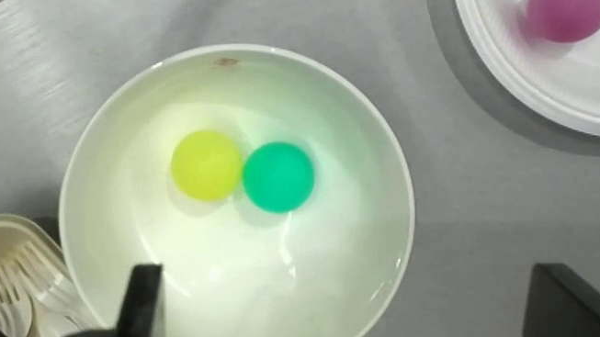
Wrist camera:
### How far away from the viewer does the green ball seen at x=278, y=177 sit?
36 centimetres.

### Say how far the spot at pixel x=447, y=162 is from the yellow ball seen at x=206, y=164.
15 centimetres.

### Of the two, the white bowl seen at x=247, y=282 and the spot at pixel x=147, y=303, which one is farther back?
The white bowl seen at x=247, y=282.

